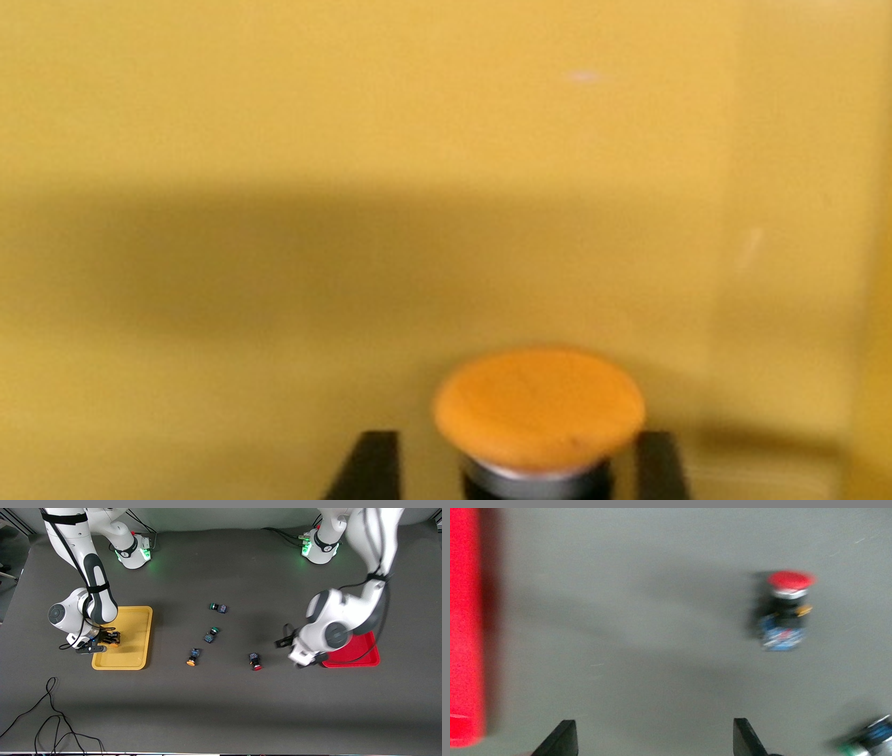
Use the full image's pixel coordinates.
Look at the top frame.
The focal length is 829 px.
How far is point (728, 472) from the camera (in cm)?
18.0
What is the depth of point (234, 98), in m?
0.169
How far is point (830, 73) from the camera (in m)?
0.162
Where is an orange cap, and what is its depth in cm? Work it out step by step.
Pixel: (538, 412)
Edges: (434, 412), (645, 412)
Size in pixels = 645 - 434 = 211 px
Real size ≈ 3.9 cm
Distance = focal length × real size / size in pixels = 829 × 3.9 / 211 = 15.3 cm
